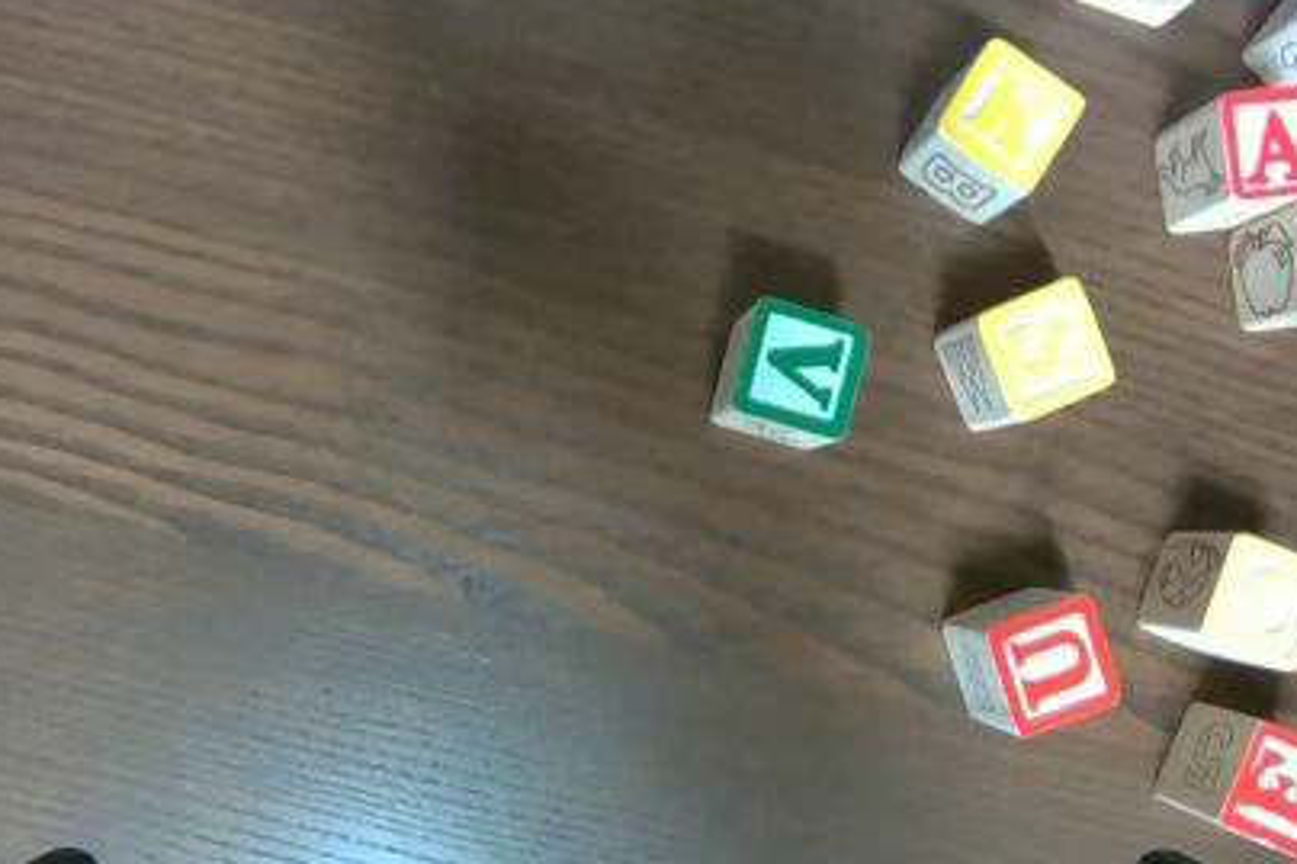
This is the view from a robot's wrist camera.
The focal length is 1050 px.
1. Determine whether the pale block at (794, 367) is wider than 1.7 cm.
yes
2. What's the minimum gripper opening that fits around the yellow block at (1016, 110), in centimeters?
Somewhere near 3.0 cm.
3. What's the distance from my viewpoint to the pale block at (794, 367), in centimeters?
Maybe 26.3 cm.
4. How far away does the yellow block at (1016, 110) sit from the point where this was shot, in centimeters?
Roughly 26.6 cm from the viewpoint.
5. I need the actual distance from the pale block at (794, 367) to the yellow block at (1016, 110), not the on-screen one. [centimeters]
Roughly 8.9 cm.
